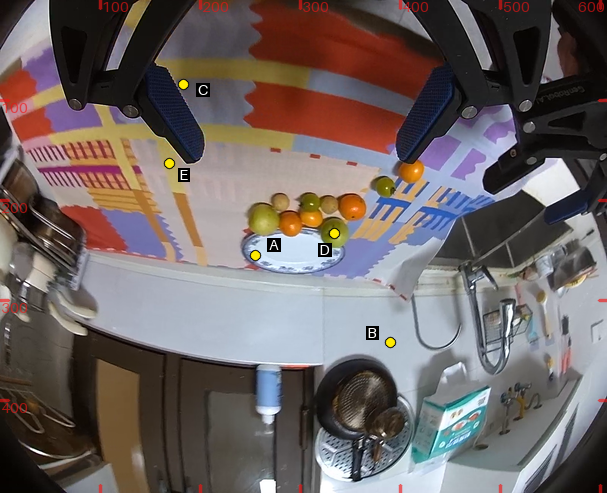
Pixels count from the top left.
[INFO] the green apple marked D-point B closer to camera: green apple marked D
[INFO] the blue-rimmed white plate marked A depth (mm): 514
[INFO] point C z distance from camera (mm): 188
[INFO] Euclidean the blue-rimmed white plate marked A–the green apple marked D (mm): 210
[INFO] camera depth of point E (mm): 287
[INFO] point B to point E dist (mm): 662
